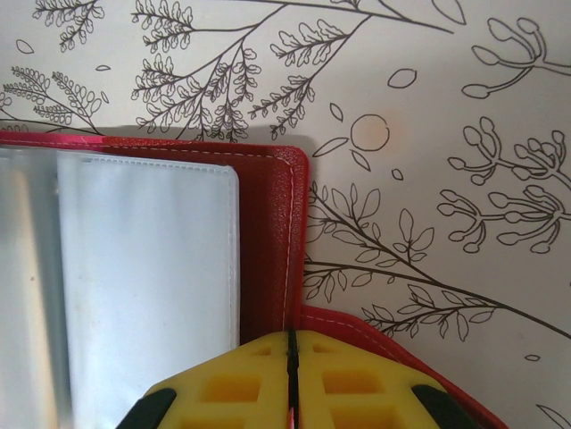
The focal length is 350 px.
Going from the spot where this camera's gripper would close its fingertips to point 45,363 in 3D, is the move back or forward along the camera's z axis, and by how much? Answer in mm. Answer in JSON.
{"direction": "forward", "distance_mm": 22}

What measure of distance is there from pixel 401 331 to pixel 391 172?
0.040m

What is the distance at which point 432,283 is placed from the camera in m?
0.084

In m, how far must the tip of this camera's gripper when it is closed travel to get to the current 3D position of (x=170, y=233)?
0.045

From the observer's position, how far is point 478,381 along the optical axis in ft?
0.278

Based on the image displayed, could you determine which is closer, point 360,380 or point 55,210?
point 360,380

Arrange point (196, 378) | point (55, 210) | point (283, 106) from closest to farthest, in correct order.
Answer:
point (196, 378)
point (283, 106)
point (55, 210)

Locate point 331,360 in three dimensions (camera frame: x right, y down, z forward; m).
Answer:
(0.009, 0.031, 0.073)

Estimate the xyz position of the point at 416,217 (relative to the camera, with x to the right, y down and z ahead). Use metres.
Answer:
(0.030, 0.001, 0.083)

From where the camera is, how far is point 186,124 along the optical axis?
0.311 ft

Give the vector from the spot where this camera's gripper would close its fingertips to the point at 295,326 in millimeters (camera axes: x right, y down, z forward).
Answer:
(1, -5, 1)

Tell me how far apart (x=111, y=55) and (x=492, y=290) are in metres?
0.117

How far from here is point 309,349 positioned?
79mm

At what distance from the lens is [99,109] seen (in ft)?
0.333

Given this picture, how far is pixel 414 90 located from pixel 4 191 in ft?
0.382

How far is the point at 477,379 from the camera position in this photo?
8.5 cm

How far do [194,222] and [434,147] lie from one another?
63mm

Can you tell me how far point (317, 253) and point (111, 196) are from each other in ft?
0.199

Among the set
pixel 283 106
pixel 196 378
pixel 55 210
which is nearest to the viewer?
pixel 196 378

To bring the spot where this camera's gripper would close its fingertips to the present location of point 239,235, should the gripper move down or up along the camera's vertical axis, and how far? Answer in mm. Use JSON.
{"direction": "up", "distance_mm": 30}

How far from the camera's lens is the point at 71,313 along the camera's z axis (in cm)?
11.2

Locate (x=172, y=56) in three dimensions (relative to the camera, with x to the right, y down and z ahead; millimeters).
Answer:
(-31, -42, 93)

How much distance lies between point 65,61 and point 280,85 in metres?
0.067

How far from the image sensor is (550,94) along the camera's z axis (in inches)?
2.82

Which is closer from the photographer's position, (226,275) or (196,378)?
(196,378)

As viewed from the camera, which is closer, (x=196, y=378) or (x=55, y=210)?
(x=196, y=378)

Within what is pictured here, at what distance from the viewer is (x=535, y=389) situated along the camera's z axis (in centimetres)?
8.1
